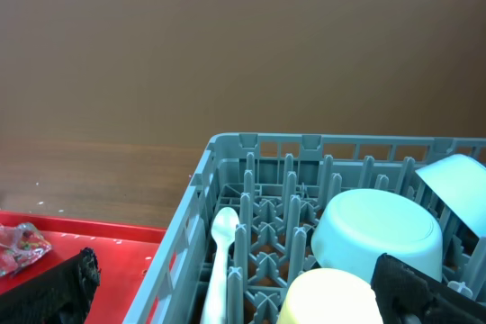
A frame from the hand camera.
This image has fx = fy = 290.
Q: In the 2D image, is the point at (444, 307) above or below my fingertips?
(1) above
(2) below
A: 2
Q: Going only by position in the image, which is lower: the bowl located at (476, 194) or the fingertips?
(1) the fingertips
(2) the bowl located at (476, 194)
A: 1
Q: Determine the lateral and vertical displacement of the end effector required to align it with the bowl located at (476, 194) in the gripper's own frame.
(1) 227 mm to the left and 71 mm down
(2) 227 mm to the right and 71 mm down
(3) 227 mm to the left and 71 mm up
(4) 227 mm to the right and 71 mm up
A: 2
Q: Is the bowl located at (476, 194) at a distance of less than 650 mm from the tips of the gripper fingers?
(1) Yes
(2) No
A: 1
